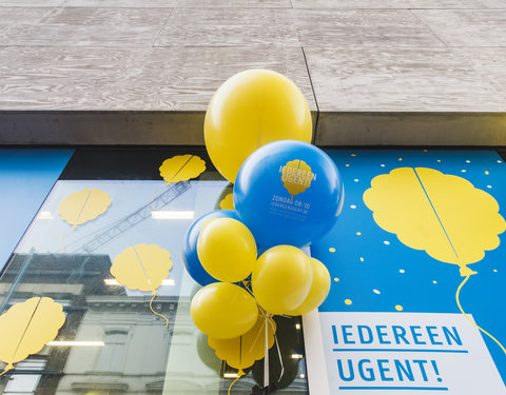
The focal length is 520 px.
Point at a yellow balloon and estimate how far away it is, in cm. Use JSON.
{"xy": [253, 117], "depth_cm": 274.8}
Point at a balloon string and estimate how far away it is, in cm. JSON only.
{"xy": [266, 357], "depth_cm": 252.7}
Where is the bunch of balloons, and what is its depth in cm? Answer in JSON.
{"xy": [261, 209], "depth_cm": 238.8}
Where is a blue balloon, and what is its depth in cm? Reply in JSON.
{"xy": [288, 194], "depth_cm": 234.4}
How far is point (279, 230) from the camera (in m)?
2.409
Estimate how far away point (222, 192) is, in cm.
338.0
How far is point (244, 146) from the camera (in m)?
2.801
